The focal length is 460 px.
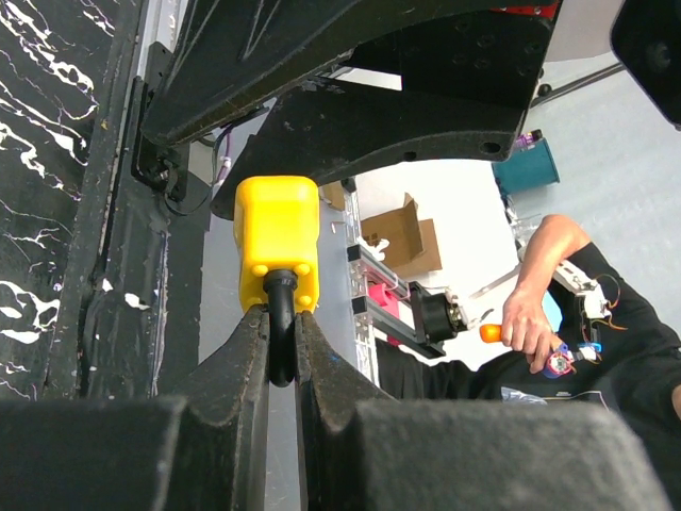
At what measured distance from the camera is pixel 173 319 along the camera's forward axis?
44.2 centimetres

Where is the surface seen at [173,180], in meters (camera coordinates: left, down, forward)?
(0.184, -0.082, 0.489)

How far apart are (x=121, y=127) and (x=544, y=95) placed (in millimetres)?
2890

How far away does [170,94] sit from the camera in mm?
132

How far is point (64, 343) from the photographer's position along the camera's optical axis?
33.6 centimetres

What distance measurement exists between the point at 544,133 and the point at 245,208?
2.959m

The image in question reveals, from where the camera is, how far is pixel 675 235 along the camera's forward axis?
7.705 ft

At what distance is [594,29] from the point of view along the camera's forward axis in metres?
0.165

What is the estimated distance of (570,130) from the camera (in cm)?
271.4

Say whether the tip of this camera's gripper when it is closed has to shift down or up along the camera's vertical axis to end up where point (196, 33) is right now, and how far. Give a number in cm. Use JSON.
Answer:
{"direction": "up", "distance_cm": 8.5}

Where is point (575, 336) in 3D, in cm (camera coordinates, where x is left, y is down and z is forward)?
(-47.1, 16.6, 98.5)

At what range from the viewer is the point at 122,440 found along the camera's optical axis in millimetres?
30

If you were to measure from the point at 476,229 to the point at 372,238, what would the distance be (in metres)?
0.536

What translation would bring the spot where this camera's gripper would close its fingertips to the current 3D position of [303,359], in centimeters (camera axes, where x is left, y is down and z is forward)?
(-1.2, 0.3, -5.2)

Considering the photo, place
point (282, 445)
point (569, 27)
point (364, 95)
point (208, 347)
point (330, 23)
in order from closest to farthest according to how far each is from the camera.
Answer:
point (330, 23)
point (569, 27)
point (364, 95)
point (208, 347)
point (282, 445)

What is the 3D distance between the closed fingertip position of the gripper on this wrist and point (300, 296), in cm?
1.0

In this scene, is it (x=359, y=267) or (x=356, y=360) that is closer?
(x=356, y=360)

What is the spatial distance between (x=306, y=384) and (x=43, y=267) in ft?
1.109

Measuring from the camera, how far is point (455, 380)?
1153mm

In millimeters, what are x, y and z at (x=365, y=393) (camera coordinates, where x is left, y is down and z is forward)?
(-4, 24, 80)

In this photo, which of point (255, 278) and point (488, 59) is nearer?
point (255, 278)

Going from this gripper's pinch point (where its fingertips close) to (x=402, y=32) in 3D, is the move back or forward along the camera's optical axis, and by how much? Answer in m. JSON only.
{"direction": "forward", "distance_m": 0.022}

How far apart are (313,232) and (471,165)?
2625 millimetres

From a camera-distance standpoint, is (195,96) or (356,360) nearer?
(195,96)

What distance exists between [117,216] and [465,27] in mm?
363

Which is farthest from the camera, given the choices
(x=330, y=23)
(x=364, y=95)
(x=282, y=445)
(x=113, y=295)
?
(x=282, y=445)

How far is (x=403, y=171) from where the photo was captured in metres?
2.771
